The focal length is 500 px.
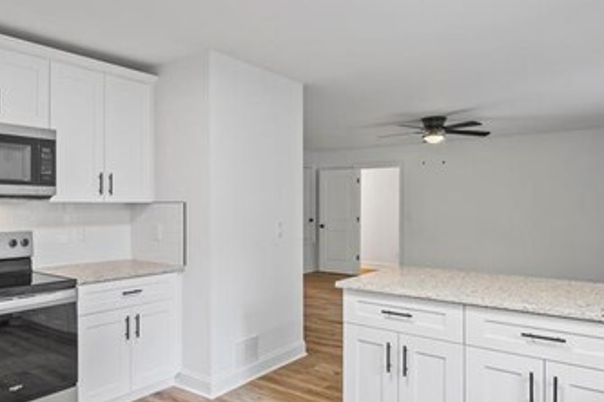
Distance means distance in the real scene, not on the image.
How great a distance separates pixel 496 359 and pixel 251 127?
217 cm

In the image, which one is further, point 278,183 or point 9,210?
point 278,183

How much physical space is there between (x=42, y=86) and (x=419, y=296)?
249 centimetres

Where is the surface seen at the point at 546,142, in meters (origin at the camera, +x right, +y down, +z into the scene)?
(3.31, -0.83, 7.92)

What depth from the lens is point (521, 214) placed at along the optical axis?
809cm

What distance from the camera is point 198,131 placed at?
3.43 metres

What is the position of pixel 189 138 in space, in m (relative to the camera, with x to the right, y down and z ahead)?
(-0.81, -0.44, 3.48)

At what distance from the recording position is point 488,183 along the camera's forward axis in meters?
8.26

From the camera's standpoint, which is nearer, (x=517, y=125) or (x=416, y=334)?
(x=416, y=334)

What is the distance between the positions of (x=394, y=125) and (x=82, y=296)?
5.05 m

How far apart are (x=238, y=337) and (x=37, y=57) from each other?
2355 millimetres

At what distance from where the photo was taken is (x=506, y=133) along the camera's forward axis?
25.7 feet

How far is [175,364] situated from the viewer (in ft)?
11.5

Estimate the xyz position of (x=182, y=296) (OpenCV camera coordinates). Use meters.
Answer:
(-0.88, 0.69, 3.54)

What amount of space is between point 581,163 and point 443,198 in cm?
180

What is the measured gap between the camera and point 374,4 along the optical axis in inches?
107

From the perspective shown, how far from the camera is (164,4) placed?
251cm

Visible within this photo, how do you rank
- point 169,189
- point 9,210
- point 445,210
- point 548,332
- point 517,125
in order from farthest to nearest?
point 445,210 → point 517,125 → point 169,189 → point 9,210 → point 548,332

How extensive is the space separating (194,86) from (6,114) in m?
1.26

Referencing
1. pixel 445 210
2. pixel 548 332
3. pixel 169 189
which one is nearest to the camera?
pixel 548 332

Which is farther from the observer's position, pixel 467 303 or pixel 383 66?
pixel 383 66

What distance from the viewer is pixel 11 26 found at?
105 inches

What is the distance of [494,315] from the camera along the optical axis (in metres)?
2.54
